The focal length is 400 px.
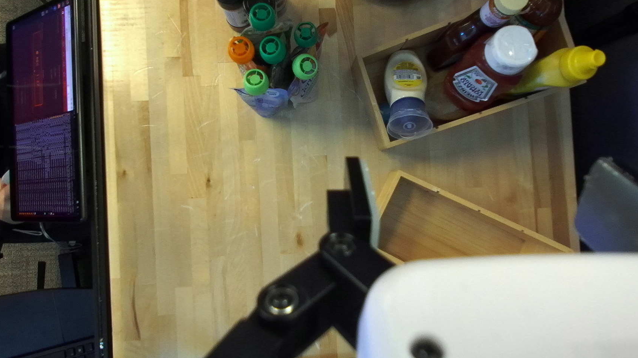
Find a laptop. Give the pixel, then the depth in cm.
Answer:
(46, 113), 64.3 cm

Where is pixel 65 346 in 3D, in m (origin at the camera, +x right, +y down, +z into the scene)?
(-0.512, 0.340, 0.806)

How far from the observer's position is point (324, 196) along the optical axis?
2.093ft

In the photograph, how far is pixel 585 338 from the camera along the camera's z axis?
0.065 m

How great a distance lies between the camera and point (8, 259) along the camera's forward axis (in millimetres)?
1499

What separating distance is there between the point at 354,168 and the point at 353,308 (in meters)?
0.046

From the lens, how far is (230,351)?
0.087m

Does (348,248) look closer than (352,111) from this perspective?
Yes

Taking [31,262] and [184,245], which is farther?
[31,262]

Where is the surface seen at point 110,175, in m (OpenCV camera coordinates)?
(-0.332, -0.006, 0.626)

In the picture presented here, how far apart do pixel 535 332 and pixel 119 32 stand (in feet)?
2.339

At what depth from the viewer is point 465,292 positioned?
0.074m

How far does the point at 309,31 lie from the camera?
0.489m

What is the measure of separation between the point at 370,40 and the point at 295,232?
0.338 metres

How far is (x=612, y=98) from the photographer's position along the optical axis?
0.761m

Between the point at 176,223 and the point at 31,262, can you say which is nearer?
the point at 176,223

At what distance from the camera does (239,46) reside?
1.557ft

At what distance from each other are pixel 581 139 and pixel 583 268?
3.053 feet
